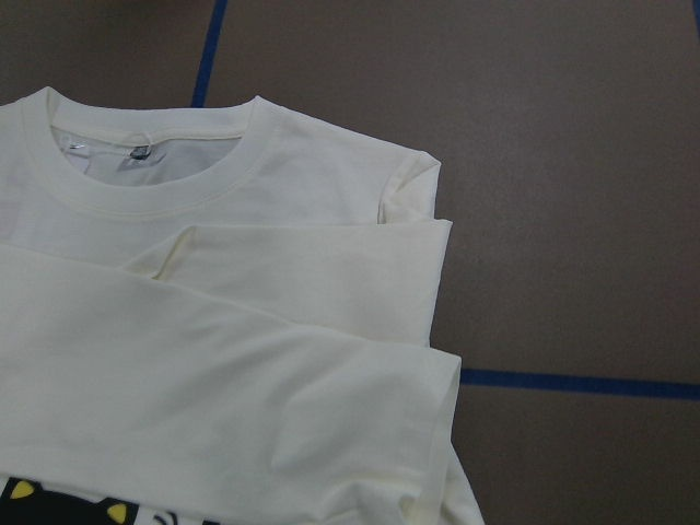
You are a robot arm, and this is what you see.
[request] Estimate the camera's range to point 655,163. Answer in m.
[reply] 0.366 m
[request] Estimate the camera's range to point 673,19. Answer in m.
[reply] 0.416 m
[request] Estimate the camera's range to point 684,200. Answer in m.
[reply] 0.355 m
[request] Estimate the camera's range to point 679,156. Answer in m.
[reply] 0.368 m
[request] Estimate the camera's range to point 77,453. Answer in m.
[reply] 0.297 m
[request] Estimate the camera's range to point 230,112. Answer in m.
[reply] 0.382 m
